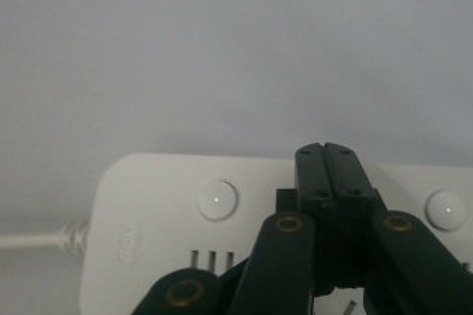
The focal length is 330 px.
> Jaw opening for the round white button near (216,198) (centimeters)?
Just about 1.5 cm.
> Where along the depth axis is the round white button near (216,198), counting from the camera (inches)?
Approximately 4.7 in.
